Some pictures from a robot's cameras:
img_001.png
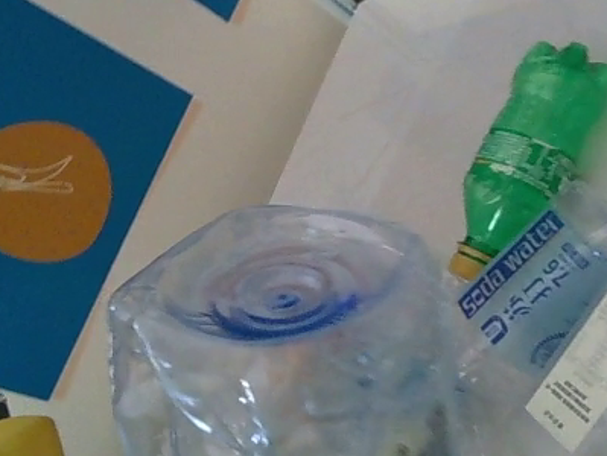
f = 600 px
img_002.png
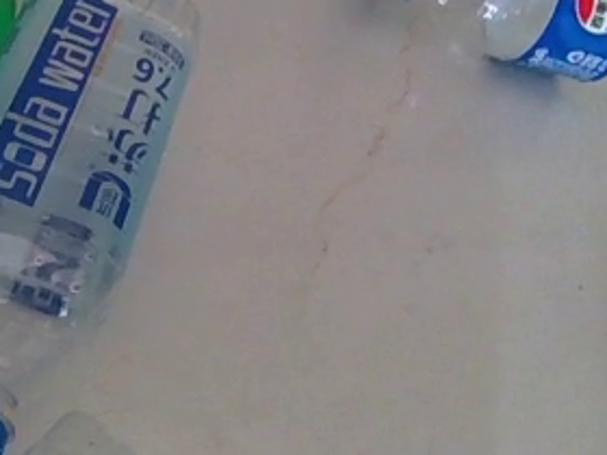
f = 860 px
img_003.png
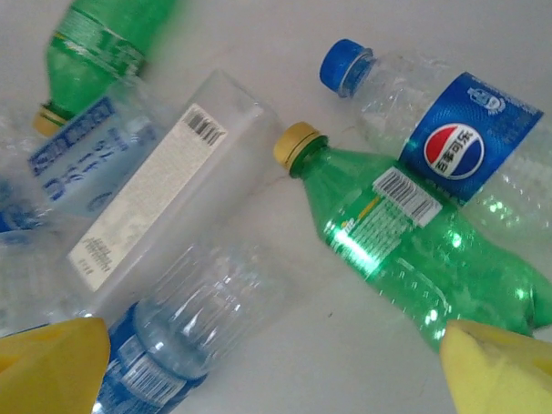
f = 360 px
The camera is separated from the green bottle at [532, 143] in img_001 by 356 mm.
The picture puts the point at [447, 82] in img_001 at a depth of 549 mm.
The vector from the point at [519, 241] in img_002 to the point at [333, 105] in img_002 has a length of 91 mm.
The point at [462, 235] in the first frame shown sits 447 mm from the camera.
